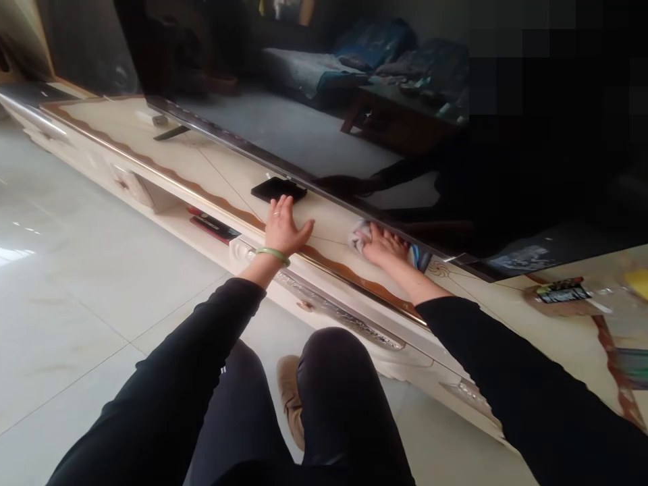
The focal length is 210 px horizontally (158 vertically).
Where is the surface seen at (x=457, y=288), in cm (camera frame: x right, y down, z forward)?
(28.0, 13.0, 50.9)

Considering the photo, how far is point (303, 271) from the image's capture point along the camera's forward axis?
46.1 cm

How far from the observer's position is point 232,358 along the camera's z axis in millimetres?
413

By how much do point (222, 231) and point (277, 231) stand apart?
423 mm

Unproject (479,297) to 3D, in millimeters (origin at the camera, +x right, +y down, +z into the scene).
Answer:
(323, 154, 512)

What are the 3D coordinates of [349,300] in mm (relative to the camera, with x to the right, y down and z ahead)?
(52, 169, 475)

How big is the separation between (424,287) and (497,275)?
1.115 feet

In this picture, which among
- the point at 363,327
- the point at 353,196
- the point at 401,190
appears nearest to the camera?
the point at 363,327

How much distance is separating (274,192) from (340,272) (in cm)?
28.0

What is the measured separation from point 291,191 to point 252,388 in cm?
56.0

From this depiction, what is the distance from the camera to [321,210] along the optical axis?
50.1 cm

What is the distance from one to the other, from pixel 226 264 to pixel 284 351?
42.8 centimetres

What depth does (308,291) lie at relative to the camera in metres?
0.515

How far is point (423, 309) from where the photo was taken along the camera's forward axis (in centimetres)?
34.8

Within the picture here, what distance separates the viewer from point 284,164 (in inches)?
22.89

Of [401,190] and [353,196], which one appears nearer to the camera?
[353,196]

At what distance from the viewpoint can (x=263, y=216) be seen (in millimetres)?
436

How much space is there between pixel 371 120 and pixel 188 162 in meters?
2.069

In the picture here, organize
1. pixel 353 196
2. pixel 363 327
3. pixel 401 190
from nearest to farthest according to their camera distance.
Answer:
pixel 363 327 → pixel 353 196 → pixel 401 190

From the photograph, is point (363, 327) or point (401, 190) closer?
point (363, 327)

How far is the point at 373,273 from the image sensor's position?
0.433m

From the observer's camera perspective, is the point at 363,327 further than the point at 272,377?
No

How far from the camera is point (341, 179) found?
0.554m
